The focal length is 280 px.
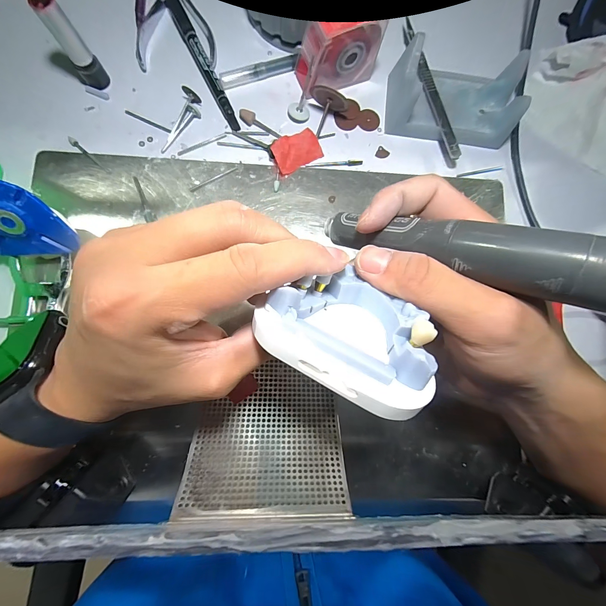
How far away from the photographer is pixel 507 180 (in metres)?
0.25

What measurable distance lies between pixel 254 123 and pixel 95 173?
0.14m

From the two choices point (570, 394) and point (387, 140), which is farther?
point (387, 140)

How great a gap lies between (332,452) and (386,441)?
0.185ft

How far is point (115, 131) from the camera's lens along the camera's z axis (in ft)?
0.76

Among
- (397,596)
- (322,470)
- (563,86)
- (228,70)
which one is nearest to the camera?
(322,470)

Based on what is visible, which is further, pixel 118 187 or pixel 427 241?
pixel 118 187

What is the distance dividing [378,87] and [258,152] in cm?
12.9

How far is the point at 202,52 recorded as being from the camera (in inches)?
9.29

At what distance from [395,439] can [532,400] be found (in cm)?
10.4

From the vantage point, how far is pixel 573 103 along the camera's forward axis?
26.3 centimetres

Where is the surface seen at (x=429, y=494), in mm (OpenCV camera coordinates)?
(96, 146, 212)

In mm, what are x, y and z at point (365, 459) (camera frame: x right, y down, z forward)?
(47, 119, 212)

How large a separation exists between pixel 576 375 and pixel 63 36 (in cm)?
38.3

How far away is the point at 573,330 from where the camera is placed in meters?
0.26

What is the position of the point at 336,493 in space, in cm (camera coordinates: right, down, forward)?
(1.9, 11.1, 16.2)

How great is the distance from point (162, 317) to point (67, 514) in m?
0.15

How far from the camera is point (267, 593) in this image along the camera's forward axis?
0.20m

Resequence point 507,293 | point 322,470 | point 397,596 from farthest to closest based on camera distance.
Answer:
point 397,596 > point 322,470 > point 507,293

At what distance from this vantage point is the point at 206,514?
5.94 inches

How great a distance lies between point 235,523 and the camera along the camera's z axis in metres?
0.15

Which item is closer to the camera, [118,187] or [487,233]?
[487,233]

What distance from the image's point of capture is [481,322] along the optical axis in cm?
11.5
